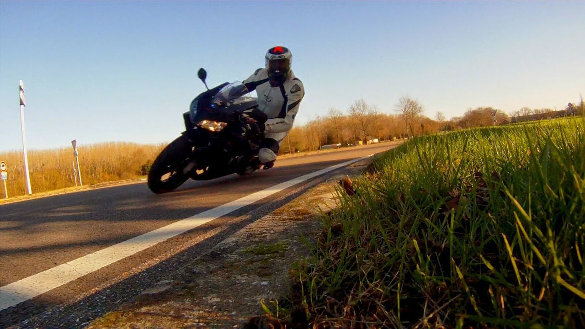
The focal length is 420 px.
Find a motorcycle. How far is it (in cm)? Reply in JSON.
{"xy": [212, 138], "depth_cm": 337.3}
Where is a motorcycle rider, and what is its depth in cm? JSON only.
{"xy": [275, 99], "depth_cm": 415.1}
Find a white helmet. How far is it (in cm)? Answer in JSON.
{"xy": [278, 63], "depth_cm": 400.6}
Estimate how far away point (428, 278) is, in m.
1.17
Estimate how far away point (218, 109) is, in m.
3.30
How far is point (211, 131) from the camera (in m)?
3.29
